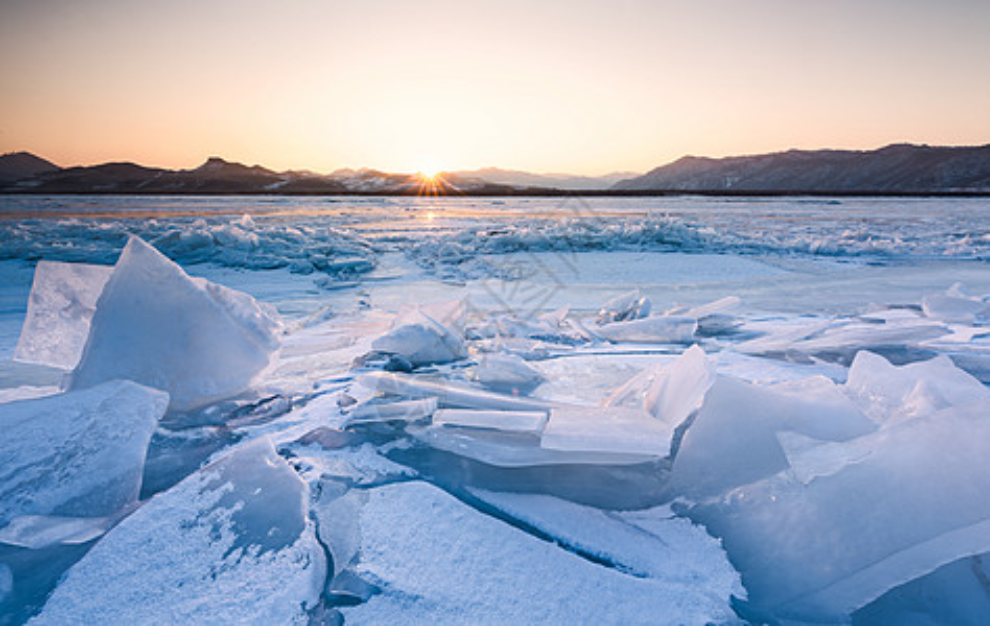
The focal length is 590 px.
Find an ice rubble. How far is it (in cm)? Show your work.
Location: (174, 332)
Edge pixels: (92, 316), (274, 353)
Span in the image = √((274 - 92)² + (353 - 316)²) = 186 px
True span ≈ 58.0 cm
Distance from the camera = focal length · true span / span in the image = 590 · 58.0 / 186 = 184.0 cm
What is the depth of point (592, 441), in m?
1.360
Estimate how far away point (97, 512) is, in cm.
126.7
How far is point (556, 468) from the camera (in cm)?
143.8
